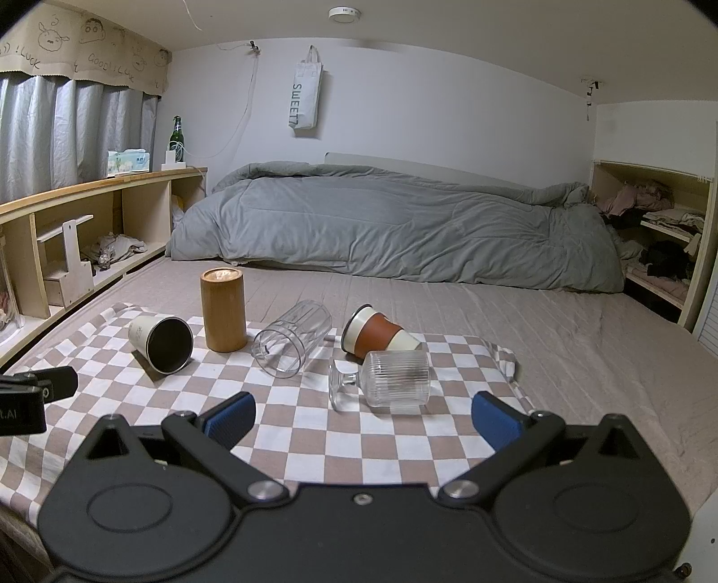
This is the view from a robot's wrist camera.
Is distance camera to pixel x=511, y=123 smaller than 300 cm?
[A] No [B] Yes
B

Is pixel x=344, y=190 or is pixel x=496, y=377 the farther one from the camera?
[A] pixel x=496, y=377 [B] pixel x=344, y=190
B

Pixel x=310, y=385 closer than pixel x=203, y=183?
[A] No [B] Yes
B

how far away is pixel x=244, y=343 from the camera in this shot
[A] 13 cm [B] 51 cm [C] 26 cm
B

I'd like the distance from the camera to pixel x=571, y=168.
[A] 415 cm [B] 239 cm [C] 724 cm [D] 137 cm
D

I'd like to know the distance between pixel x=310, y=385 and pixel x=496, y=377.
[A] 59 cm [B] 28 cm
B

Using depth, how far is pixel x=571, y=168 from pixel x=511, y=123?
[A] 41 cm [B] 23 cm
A

